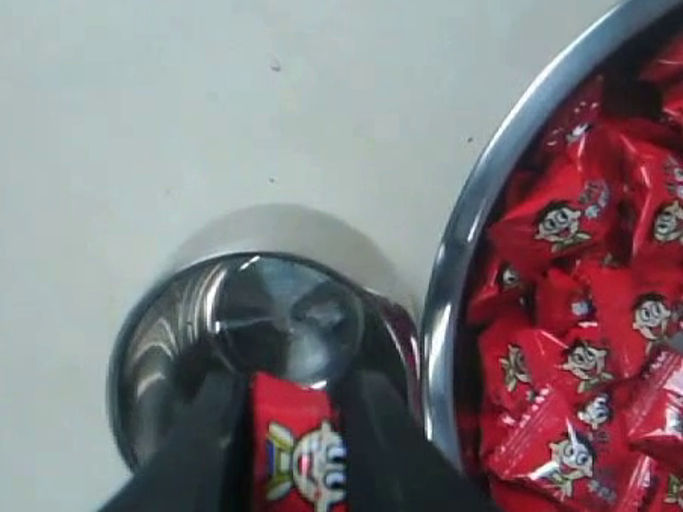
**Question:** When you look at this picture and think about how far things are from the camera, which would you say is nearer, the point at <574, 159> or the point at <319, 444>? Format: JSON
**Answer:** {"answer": "point at <319, 444>"}

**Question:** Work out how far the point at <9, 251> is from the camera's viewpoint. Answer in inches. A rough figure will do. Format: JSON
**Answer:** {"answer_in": 9}

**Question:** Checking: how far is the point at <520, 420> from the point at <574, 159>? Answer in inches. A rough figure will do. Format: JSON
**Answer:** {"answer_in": 3}

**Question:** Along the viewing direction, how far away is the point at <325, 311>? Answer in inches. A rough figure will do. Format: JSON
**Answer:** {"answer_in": 8}

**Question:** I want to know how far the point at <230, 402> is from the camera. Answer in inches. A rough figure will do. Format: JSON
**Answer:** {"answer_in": 4}

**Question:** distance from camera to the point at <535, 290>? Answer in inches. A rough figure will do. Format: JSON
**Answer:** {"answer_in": 9}

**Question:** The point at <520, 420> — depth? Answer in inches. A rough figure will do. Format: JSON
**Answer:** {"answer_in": 9}

